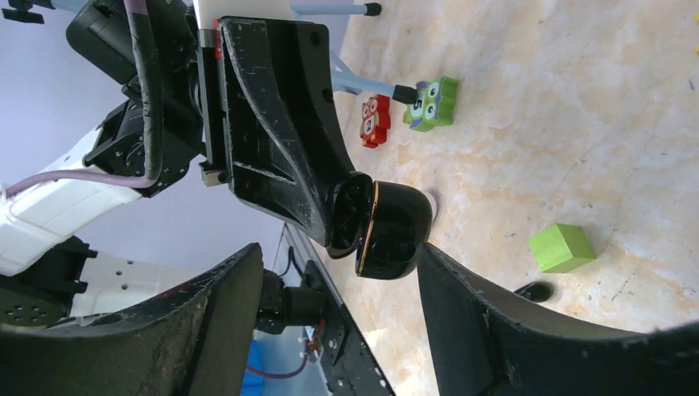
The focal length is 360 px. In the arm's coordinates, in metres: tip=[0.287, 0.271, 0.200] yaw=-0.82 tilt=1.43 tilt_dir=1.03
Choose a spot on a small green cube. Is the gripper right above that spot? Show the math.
Small green cube: pixel (559, 245)
Going straight down, the gripper lands at: (404, 258)
Error right in the image ≈ -0.003 m
Error up in the image ≈ 0.023 m
Image right, in the arm's axes = (cos(yaw), sin(yaw)) = (cos(-0.82), sin(-0.82)) = (0.682, -0.731)
Image up, in the arm's axes = (-sin(yaw), cos(yaw)) = (0.731, 0.682)
Move = error right * image right + error up * image up = -0.003 * (0.682, -0.731) + 0.023 * (0.731, 0.682) = (0.015, 0.018) m
New position = tip + move = (0.287, 0.271) + (0.015, 0.018) = (0.302, 0.289) m
Length of the move = sqrt(0.015^2 + 0.018^2) = 0.023 m
Lined up (within 0.02 m)? 0.023 >= 0.02, so no
